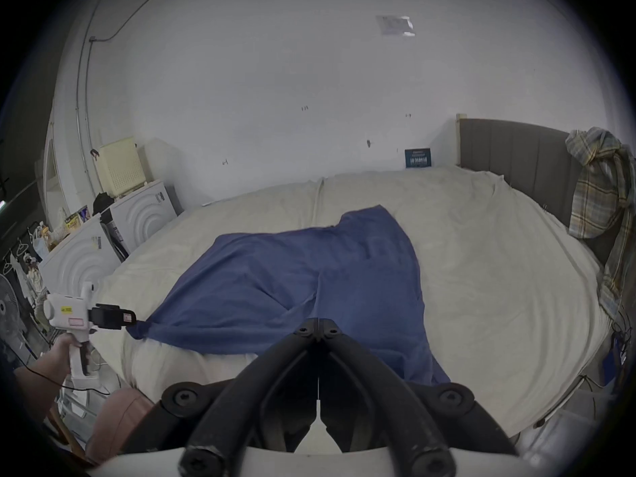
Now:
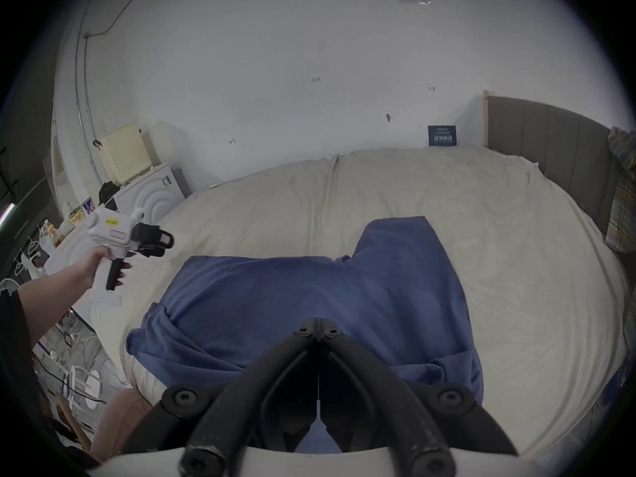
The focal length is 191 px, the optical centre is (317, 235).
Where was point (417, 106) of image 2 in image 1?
[394, 132]
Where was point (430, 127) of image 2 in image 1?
[407, 151]
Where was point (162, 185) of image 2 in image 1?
[156, 201]
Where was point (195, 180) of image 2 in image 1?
[188, 199]
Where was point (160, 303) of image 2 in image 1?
[164, 304]
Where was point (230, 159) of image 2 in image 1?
[221, 180]
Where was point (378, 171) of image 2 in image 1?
[358, 191]
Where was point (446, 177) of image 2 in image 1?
[417, 194]
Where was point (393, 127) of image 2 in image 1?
[373, 152]
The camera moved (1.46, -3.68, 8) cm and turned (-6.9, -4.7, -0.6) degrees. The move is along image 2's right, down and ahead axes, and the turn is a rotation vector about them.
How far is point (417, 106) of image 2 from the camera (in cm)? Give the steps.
Same point in image 1: (394, 132)
Lens distortion: too large to triangulate
Estimated depth ~ 78.6 cm
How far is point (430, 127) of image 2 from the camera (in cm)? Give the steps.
Same point in image 1: (407, 151)
Lens distortion: too large to triangulate
Estimated depth ~ 83.5 cm
